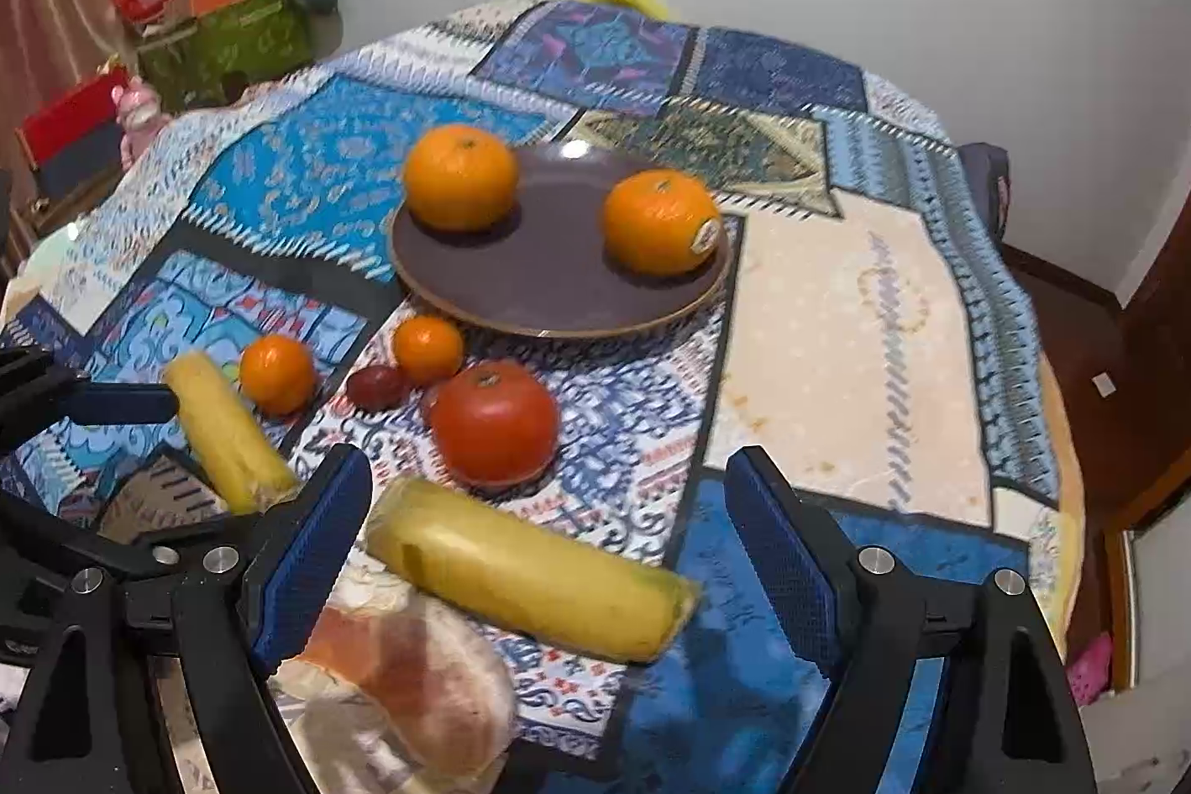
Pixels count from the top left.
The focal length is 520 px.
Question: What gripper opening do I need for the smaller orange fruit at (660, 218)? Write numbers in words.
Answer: six centimetres

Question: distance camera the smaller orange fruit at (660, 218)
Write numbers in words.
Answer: twenty-five centimetres

